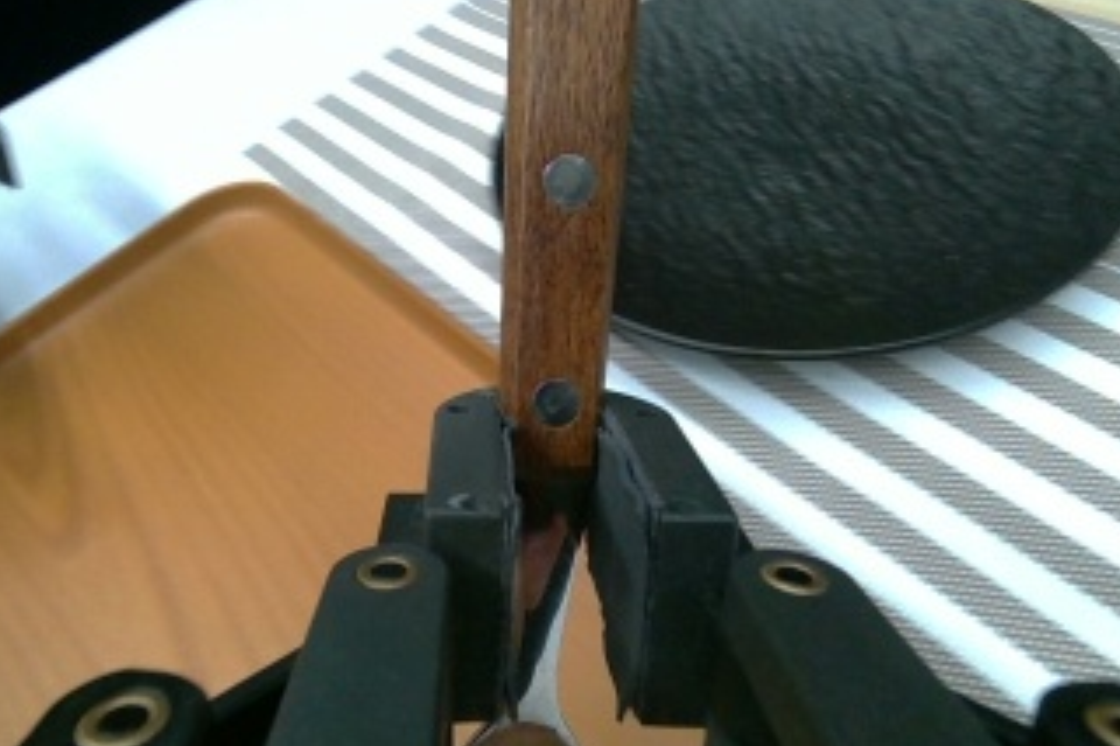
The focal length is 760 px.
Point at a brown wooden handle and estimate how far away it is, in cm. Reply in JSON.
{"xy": [572, 15], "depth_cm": 7.4}
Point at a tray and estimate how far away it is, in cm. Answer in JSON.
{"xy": [89, 513], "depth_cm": 26.0}
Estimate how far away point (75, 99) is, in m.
0.449
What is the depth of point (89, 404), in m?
0.290
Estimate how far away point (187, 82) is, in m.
0.430
